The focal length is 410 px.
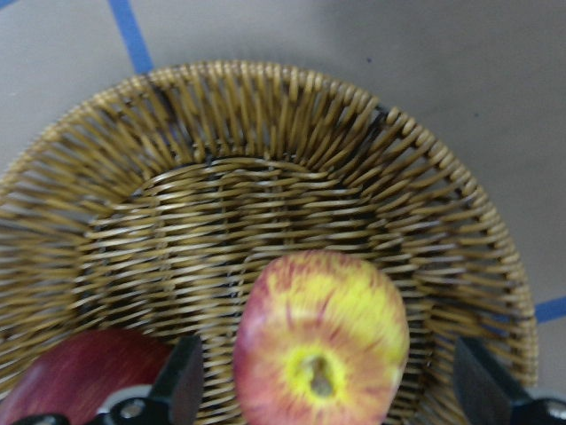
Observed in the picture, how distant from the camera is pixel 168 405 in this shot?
4.36 inches

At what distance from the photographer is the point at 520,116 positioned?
17.8 cm

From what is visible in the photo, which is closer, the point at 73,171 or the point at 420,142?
the point at 420,142

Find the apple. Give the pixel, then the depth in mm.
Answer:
[318,341], 122 mm

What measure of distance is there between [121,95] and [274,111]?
2.20 inches

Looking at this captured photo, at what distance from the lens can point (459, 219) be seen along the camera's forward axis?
154 mm

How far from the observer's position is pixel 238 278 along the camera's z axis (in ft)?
0.621

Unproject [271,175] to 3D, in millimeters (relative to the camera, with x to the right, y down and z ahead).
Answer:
(-5, -16, 178)

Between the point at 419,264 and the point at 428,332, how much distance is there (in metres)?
0.032

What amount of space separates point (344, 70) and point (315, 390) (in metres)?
0.127

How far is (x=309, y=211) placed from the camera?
0.179m

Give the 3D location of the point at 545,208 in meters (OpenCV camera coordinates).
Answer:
(0.117, -0.002, 0.181)

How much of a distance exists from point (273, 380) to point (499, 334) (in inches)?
3.55

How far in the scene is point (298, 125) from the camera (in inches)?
6.22

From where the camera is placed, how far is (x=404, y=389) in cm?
18.6

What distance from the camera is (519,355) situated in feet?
0.492

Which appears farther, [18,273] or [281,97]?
[18,273]

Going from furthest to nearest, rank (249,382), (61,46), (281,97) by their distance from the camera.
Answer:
(61,46)
(281,97)
(249,382)
